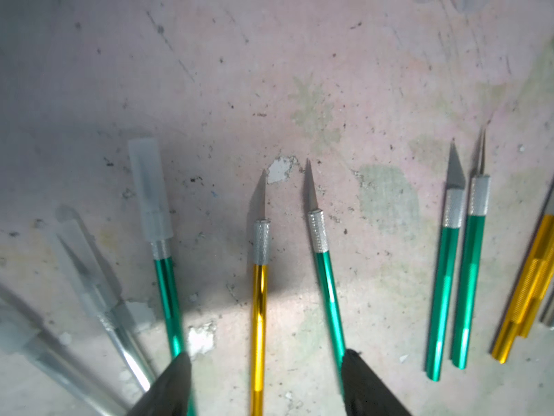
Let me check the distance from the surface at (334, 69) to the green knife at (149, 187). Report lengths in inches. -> 3.8 in
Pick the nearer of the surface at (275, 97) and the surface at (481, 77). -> the surface at (275, 97)
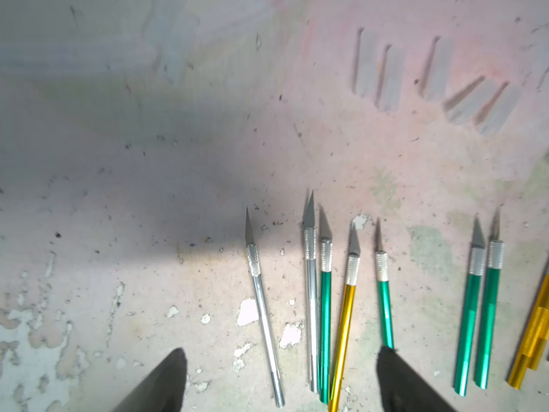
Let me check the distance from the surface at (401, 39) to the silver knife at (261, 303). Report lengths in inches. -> 7.9 in
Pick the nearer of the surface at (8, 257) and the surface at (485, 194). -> the surface at (8, 257)
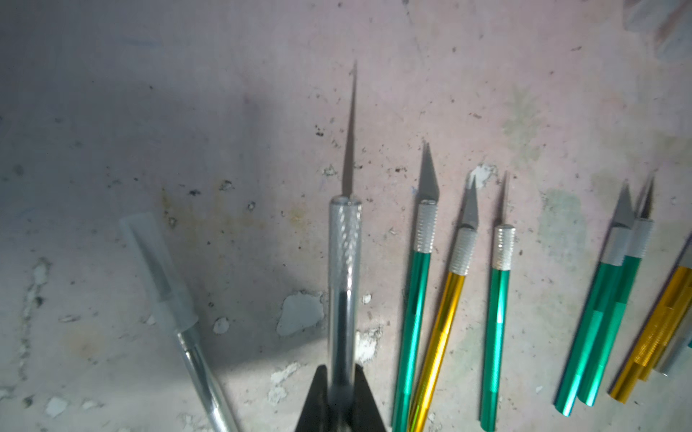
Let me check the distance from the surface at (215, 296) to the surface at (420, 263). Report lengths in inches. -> 3.4 in
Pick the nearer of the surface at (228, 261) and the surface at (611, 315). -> the surface at (228, 261)
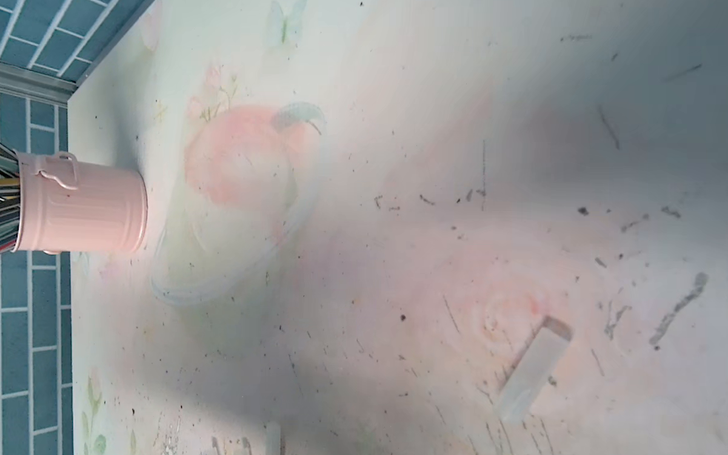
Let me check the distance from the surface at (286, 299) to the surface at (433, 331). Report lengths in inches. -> 4.4 in
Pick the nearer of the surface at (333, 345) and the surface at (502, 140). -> the surface at (502, 140)
